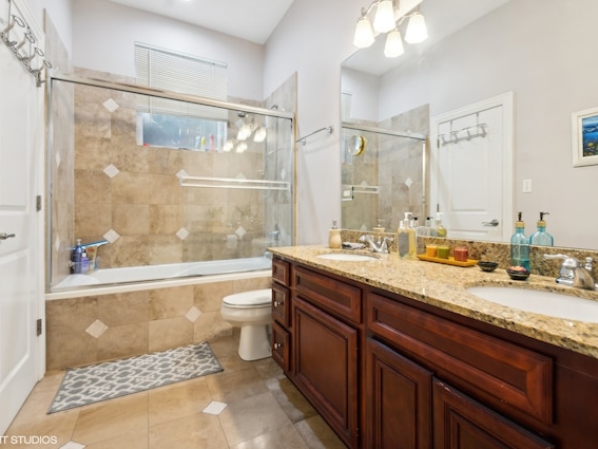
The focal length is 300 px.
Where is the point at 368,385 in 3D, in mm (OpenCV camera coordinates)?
(253, 580, 1066)

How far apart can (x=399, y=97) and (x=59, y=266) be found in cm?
265

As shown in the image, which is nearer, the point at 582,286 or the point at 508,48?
the point at 582,286

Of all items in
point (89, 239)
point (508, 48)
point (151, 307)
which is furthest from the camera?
point (89, 239)

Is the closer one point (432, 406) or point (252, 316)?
point (432, 406)

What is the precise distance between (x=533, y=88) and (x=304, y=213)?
1904 millimetres

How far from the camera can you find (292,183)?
2.89m

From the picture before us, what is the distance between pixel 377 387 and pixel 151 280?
1.91 m

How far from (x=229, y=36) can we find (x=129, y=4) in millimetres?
962

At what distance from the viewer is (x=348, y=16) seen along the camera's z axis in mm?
2072

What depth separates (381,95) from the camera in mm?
1830

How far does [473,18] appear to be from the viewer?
131 centimetres

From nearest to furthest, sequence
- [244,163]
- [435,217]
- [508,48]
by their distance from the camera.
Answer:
1. [508,48]
2. [435,217]
3. [244,163]

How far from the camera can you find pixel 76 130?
2745 millimetres

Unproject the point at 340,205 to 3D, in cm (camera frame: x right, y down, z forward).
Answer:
(31, -14, 221)

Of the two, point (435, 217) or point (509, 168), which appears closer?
point (509, 168)

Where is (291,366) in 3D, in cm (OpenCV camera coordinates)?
(-4, 80, 168)

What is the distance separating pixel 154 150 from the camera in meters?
3.04

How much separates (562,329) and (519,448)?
27cm

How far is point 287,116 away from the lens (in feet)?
9.36

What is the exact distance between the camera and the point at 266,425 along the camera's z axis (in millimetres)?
1447

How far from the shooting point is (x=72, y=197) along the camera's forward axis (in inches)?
106

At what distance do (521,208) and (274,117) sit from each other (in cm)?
240
